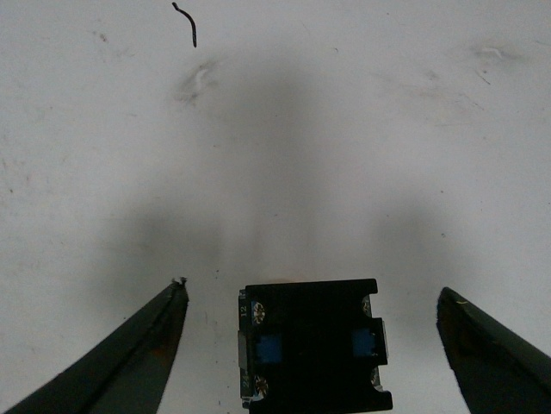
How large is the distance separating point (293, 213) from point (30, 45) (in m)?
0.172

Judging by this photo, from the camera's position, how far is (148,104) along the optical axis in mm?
181

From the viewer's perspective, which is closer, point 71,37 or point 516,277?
point 516,277

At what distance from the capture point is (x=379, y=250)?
164 millimetres

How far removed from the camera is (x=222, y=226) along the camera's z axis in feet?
0.537

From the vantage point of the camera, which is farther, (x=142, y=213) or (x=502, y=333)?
(x=142, y=213)

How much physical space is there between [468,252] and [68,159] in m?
0.202

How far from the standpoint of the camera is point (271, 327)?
0.080 metres

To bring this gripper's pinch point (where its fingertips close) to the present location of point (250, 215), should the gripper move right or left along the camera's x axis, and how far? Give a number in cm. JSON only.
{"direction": "left", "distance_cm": 2.1}

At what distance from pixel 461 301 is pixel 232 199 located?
0.108 meters

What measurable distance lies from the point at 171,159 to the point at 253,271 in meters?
0.070

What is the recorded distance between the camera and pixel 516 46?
205 millimetres

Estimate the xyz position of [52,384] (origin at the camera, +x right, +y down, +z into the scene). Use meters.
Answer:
(-0.041, 0.031, 0.062)

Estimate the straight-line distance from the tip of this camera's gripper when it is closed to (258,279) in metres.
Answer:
0.059

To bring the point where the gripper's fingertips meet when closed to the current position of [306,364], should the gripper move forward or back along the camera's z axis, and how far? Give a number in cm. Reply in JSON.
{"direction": "back", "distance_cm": 2.4}

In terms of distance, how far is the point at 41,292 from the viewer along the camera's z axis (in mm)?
151

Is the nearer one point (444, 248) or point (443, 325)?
point (443, 325)

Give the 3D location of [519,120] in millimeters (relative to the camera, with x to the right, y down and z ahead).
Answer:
(136, -51, 190)

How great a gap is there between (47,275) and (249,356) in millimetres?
122

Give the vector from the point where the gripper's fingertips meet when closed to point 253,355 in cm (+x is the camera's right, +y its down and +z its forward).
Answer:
(-1.4, 1.1, -2.3)

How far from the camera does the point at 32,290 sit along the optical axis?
0.495ft

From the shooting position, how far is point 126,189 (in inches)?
6.55

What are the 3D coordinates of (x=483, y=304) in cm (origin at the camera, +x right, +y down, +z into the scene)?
(9.7, 4.3, 15.9)

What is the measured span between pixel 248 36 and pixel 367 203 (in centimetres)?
11.7

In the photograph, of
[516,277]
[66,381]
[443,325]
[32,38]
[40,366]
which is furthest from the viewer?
[32,38]

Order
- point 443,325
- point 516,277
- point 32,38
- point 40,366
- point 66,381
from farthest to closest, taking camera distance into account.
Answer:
point 32,38 → point 516,277 → point 40,366 → point 443,325 → point 66,381

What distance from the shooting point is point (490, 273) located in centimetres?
16.4
